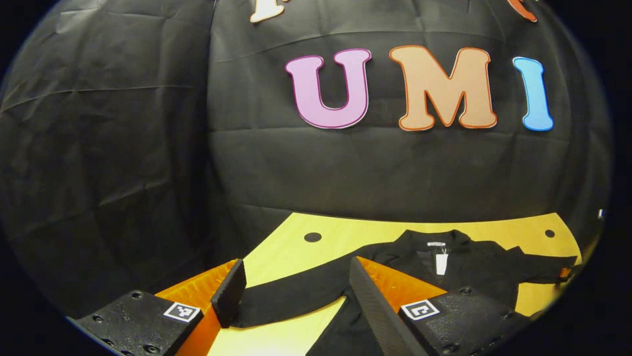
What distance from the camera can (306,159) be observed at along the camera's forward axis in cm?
71.6

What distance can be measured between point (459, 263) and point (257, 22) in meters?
1.149

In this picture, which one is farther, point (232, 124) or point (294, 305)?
point (232, 124)

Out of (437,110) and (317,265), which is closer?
(317,265)

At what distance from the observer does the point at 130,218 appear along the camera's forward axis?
1.453ft

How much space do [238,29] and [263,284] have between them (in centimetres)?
106.3

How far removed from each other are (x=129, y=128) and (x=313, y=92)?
631 mm

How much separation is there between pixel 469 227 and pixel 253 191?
0.810 meters

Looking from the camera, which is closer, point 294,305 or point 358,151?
point 294,305

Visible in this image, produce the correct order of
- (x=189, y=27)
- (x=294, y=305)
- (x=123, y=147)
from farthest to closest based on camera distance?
(x=189, y=27), (x=123, y=147), (x=294, y=305)

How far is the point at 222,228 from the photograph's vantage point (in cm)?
87.3

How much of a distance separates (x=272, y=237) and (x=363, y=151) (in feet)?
1.343

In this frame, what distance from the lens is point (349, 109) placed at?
0.622m

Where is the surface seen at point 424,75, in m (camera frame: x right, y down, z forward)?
(0.340, -0.341, 0.499)

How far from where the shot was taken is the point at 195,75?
2.253ft

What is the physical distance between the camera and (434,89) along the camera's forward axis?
0.505 m

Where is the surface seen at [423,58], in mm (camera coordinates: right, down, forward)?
(342, -400, 477)

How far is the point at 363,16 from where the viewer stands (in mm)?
496

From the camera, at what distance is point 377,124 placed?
608mm

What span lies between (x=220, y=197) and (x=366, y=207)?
0.632m

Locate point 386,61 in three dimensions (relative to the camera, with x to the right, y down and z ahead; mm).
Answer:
(231, -405, 531)

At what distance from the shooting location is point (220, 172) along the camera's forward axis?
831mm

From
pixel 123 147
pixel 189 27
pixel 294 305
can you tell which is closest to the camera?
pixel 294 305
